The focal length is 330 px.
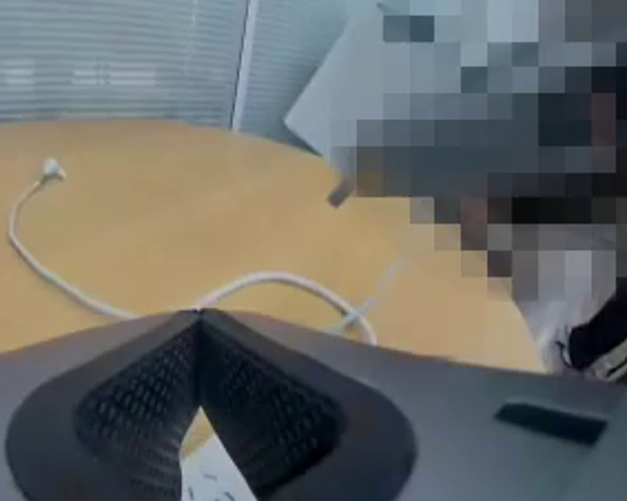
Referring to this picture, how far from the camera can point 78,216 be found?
33.8 cm

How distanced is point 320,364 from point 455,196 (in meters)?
0.07

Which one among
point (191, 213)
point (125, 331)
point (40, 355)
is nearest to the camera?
point (40, 355)

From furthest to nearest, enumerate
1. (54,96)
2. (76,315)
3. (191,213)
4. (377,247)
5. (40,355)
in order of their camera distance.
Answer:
(54,96) > (377,247) > (191,213) > (76,315) > (40,355)

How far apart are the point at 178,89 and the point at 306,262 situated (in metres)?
0.67

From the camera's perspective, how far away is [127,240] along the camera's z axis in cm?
33.7

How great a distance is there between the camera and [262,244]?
414 millimetres

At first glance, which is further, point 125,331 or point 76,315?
point 76,315

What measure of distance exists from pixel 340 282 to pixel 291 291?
0.220ft

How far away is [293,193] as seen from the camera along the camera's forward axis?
566mm

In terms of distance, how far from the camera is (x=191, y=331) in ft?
0.34

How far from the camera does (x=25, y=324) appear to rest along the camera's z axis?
0.681 feet

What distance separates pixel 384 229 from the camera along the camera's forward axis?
53.9 centimetres

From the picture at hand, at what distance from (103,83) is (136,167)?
0.37 m

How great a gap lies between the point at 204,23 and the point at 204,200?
596mm

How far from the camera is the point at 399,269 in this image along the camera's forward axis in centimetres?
45.5

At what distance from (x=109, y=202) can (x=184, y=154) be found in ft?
0.83

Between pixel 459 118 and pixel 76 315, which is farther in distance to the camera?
pixel 76 315

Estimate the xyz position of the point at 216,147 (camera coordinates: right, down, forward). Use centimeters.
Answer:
(-20.4, -21.8, 67.5)

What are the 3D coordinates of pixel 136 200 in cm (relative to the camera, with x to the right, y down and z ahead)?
(-23.6, -5.9, 40.7)

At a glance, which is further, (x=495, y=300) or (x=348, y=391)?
(x=495, y=300)

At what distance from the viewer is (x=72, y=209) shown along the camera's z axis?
13.55 inches

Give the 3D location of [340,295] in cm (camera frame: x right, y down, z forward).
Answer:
(2.8, 4.8, 37.6)
